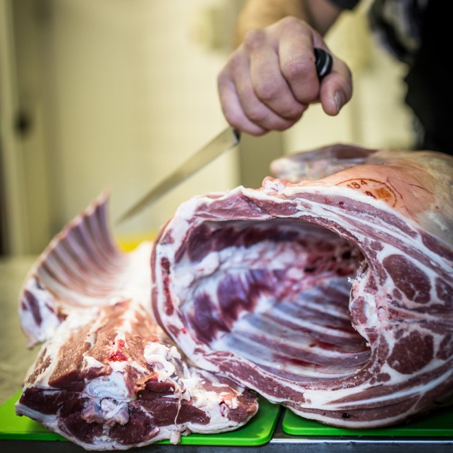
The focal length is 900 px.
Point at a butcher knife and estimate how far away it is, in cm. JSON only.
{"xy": [208, 152], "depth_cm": 86.0}
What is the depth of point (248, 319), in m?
0.777
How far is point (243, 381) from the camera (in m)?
0.707
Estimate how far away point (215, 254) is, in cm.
76.0
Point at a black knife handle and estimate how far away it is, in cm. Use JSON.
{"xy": [322, 62], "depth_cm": 75.0}
